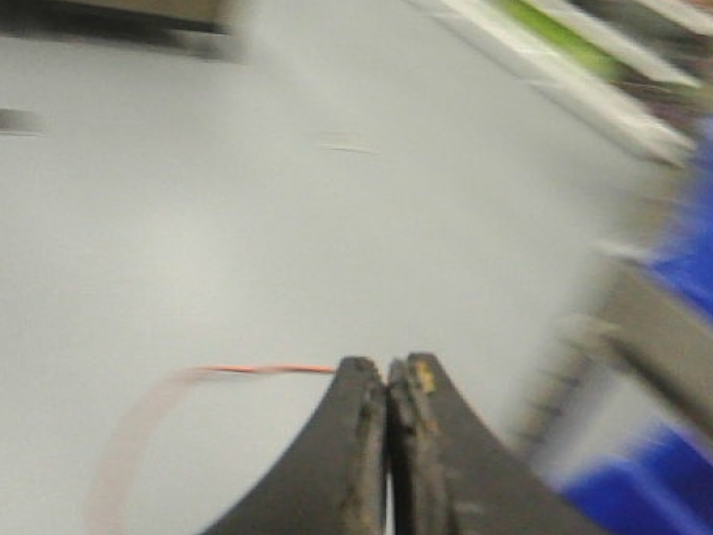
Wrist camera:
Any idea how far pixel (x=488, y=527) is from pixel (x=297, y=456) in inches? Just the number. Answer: 1.0
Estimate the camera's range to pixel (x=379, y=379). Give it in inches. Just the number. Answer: 4.8
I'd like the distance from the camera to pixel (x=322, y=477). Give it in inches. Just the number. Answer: 3.3
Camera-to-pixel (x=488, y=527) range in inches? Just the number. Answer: 2.8
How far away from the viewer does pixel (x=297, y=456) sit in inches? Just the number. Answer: 3.5
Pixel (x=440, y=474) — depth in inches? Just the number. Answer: 3.3
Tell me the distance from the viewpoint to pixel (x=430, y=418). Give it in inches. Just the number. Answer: 3.8
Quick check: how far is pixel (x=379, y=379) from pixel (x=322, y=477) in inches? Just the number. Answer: 1.5
